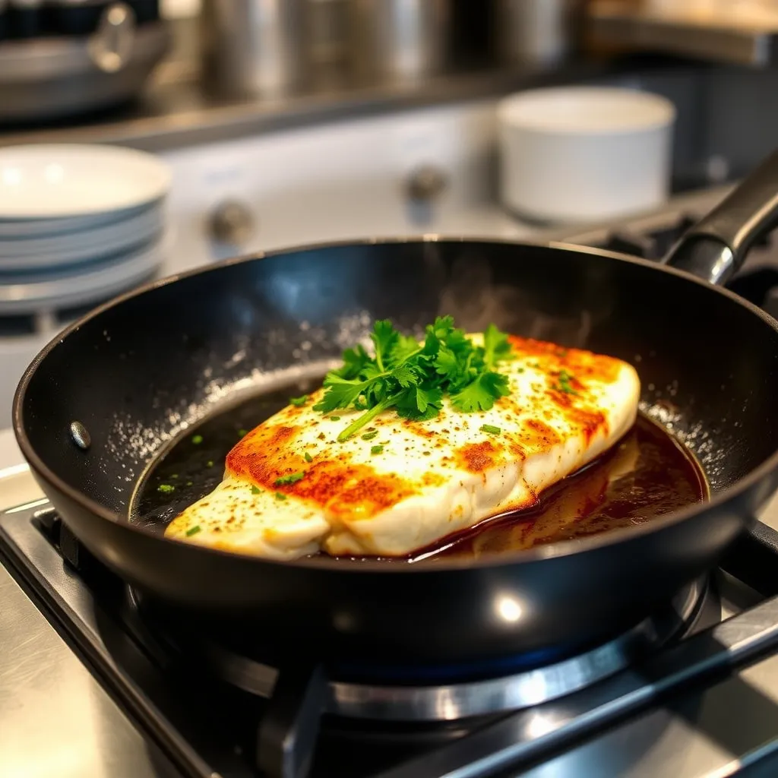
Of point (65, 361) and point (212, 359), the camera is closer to point (65, 361).
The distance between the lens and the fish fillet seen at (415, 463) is 54.4 centimetres.
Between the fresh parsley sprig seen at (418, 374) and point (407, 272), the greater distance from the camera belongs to point (407, 272).
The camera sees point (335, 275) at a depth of 67.5 centimetres.
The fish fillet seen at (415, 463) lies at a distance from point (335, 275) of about 15.5 centimetres.
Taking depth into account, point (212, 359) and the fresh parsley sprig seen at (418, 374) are 11.4 centimetres apart.
